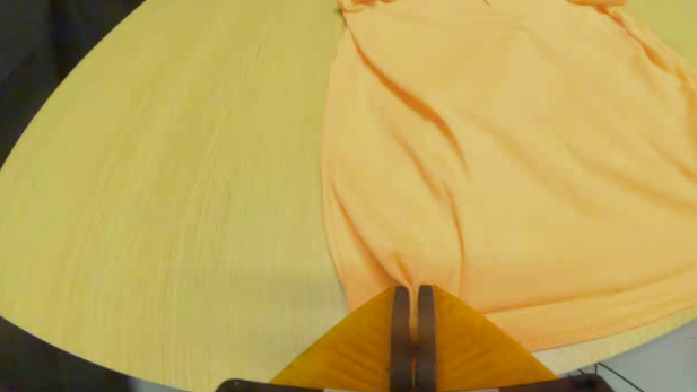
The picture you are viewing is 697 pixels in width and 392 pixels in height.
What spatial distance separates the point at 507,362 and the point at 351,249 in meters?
0.117

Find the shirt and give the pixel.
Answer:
[524, 158]

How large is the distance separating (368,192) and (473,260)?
7.7 cm

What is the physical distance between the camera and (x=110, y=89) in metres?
0.341

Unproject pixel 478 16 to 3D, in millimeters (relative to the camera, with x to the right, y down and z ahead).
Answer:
(136, -217, 323)

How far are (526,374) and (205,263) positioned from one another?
0.601ft

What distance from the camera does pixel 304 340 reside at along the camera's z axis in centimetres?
17.4

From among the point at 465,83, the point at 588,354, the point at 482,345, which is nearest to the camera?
the point at 482,345

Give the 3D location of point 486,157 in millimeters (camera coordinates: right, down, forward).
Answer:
(86, -26, 214)

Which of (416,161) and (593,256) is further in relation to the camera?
(416,161)

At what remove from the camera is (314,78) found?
0.293 metres

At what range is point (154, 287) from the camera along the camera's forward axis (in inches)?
7.87

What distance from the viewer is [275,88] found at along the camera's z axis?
29.2 centimetres

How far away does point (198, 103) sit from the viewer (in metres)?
0.297

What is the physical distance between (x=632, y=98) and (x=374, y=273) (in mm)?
267

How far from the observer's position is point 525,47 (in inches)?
10.87

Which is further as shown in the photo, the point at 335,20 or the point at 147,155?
the point at 335,20

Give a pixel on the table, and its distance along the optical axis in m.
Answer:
(163, 170), 0.255 m

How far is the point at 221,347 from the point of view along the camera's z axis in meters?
0.176
